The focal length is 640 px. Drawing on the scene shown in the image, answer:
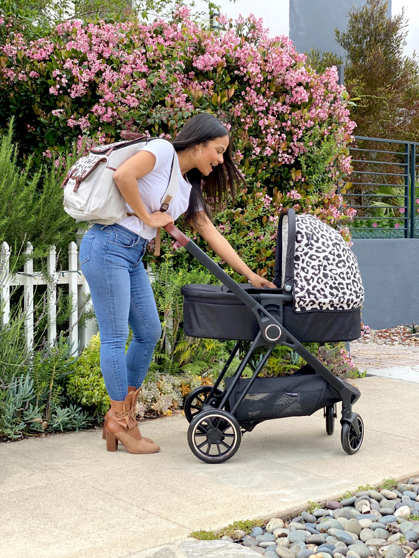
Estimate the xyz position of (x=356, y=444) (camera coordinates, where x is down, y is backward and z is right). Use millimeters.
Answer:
(907, -3520, 807)

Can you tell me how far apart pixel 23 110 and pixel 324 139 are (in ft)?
8.03

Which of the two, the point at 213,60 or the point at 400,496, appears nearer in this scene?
the point at 400,496

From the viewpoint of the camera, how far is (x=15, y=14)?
577cm

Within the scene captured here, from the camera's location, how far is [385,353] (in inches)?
286

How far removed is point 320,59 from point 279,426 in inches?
499

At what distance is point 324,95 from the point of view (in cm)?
522

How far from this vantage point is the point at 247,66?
4.79 m

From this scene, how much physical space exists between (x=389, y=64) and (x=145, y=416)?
12.8 m

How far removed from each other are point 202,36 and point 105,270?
8.02 ft

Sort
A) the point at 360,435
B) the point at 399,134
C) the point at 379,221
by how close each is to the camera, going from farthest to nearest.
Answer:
the point at 399,134 > the point at 379,221 > the point at 360,435

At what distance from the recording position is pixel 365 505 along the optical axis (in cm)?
278

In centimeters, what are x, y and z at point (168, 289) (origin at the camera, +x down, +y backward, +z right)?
(8, -456, -29)

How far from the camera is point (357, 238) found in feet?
28.6

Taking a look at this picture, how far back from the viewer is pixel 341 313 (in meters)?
3.31

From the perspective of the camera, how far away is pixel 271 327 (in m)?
3.25

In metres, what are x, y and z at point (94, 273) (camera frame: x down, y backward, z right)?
(-0.02, -3.16, -0.56)

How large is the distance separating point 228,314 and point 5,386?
1.35m

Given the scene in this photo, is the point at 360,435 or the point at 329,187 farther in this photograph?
the point at 329,187

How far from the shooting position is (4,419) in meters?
3.60

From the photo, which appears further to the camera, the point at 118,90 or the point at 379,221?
the point at 379,221

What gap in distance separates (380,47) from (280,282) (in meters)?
12.7

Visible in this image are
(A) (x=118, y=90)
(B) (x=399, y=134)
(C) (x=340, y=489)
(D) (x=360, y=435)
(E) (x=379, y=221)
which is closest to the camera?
(C) (x=340, y=489)
